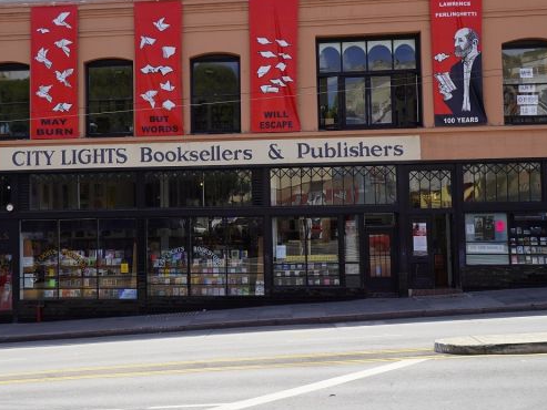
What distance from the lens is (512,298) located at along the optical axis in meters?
20.3

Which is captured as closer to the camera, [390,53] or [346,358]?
[346,358]

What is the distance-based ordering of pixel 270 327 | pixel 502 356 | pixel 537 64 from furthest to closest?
pixel 537 64 → pixel 270 327 → pixel 502 356

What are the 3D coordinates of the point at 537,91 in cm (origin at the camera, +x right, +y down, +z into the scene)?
(722, -314, 2259)

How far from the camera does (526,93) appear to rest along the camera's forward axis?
22.6 metres

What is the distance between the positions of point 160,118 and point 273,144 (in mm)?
3307

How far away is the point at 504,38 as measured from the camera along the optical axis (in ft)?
73.6

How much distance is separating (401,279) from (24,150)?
1122 cm

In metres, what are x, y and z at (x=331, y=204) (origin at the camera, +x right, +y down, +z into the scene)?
(1.58, -0.02, 22.31)

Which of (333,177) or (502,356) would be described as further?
(333,177)

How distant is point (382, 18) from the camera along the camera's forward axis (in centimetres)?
2253

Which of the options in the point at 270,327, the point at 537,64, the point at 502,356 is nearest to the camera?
the point at 502,356

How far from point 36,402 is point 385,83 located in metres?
14.9

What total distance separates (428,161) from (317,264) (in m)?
4.14

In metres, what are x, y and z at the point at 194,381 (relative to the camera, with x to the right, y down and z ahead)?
(-1.16, 2.58, 11.68)

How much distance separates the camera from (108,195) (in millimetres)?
22673

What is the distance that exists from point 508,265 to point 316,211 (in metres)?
5.29

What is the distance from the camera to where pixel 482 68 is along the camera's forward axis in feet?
73.5

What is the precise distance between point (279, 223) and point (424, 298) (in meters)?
4.36

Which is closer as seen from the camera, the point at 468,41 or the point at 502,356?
the point at 502,356

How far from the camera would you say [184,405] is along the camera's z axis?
32.8 feet

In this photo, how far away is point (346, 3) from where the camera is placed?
73.9 ft

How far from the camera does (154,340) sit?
58.7 ft
